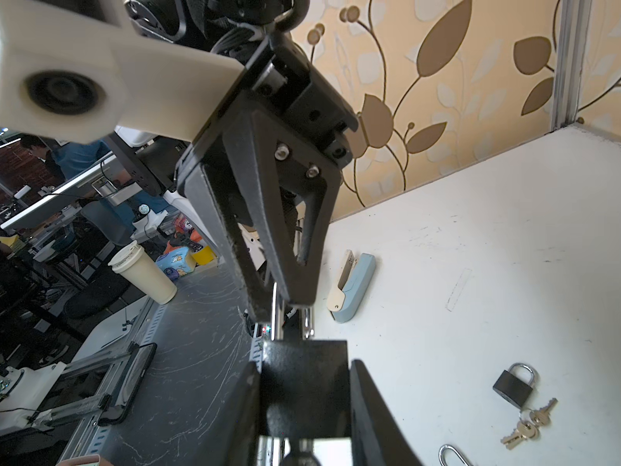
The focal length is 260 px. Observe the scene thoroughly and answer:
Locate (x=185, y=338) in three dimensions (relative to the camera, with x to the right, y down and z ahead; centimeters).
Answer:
(-31.7, 25.0, 66.2)

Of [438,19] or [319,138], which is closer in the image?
[319,138]

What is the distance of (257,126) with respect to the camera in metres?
0.11

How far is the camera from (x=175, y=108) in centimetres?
12.1

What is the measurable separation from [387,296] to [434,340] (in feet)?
0.37

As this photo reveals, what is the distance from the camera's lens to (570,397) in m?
0.32

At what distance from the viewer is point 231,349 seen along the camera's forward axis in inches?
22.67

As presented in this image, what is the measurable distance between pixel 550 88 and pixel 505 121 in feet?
0.36

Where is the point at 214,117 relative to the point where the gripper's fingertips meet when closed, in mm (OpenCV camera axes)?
(-47, -104, 37)

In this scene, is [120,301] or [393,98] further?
[120,301]

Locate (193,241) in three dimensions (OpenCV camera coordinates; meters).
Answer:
(-0.415, 0.027, 0.919)

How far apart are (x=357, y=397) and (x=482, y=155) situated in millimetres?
853

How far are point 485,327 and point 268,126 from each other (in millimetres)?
442

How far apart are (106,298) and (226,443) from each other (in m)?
1.73

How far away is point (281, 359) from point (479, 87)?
793mm

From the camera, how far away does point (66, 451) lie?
1.867ft

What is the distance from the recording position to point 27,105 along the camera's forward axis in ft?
0.27

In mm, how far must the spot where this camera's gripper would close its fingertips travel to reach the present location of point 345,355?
17

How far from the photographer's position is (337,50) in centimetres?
58.6

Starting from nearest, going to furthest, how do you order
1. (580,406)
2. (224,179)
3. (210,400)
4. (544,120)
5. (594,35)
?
(224,179) < (580,406) < (210,400) < (594,35) < (544,120)

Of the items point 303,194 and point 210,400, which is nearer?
point 303,194

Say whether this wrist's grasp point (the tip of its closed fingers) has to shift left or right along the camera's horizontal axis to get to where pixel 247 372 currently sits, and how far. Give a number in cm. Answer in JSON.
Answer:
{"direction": "left", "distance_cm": 1.8}

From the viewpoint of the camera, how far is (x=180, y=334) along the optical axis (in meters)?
0.68

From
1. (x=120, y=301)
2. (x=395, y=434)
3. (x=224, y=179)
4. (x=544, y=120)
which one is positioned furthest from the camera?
(x=120, y=301)

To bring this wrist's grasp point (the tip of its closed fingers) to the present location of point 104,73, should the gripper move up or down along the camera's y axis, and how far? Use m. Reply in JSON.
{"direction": "up", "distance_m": 0.097}

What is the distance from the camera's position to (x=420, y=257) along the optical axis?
54.7 centimetres

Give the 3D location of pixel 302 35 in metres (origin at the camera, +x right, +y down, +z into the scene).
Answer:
(-0.018, -0.407, 0.566)
